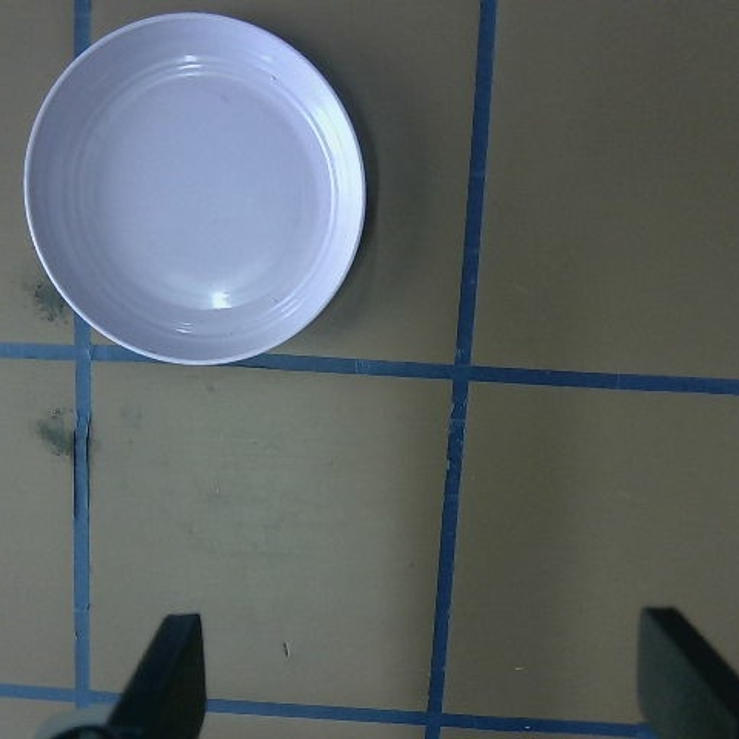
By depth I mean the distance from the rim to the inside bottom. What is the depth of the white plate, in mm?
23
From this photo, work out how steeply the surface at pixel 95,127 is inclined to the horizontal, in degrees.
28
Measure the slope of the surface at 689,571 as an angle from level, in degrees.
0
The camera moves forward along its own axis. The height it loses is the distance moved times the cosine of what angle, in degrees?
9
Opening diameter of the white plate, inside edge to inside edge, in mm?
188
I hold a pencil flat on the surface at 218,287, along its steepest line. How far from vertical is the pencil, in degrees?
88
